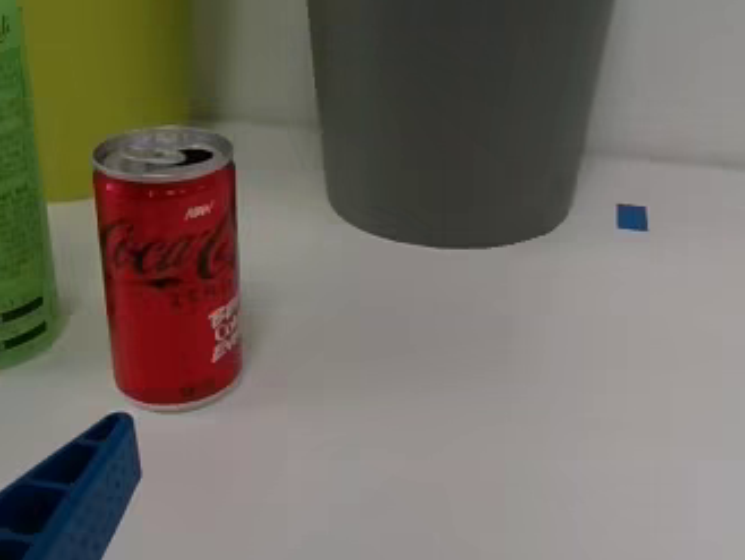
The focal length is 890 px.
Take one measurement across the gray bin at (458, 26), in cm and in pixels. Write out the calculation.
True size ≈ 16.5 cm
Edge pixels: (312, 26), (601, 44)
Size in pixels = √((601 − 312)² + (44 − 26)²) = 290 px
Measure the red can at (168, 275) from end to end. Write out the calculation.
True size ≈ 11.3 cm
Edge pixels: (162, 127), (175, 408)
Size in pixels = √((175 − 162)² + (408 − 127)²) = 281 px
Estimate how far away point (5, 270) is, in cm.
36.4
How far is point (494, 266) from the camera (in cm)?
49.8
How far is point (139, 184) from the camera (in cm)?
31.9
